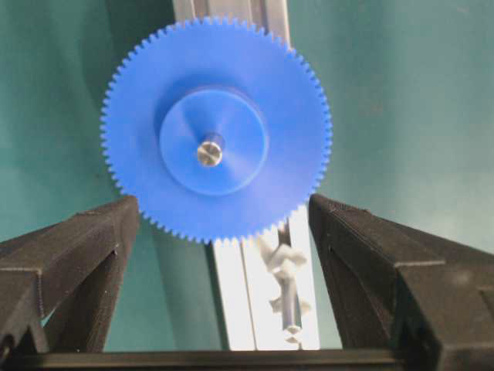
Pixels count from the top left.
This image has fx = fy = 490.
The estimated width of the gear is 11.8 centimetres.
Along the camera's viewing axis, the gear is 24.0 centimetres out.
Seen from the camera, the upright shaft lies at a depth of 22.8 centimetres.
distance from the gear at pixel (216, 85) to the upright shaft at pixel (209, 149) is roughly 3.5 centimetres
